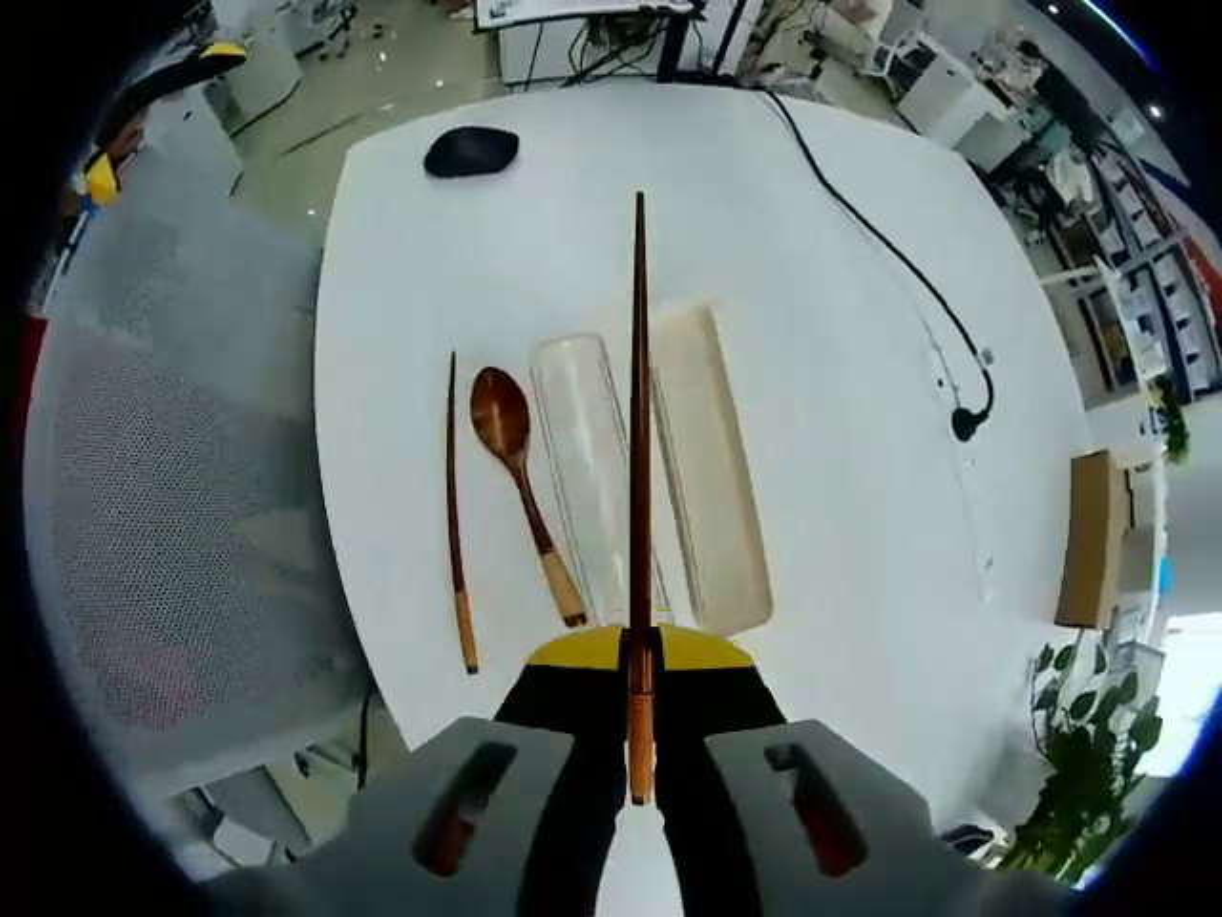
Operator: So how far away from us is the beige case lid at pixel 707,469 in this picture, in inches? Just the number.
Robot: 11.0
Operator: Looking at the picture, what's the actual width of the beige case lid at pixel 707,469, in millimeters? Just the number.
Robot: 58
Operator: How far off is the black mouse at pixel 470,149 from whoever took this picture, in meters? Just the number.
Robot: 0.297
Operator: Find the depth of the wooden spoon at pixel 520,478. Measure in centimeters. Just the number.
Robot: 26.7
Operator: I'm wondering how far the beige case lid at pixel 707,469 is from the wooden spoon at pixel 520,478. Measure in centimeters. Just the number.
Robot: 13.0
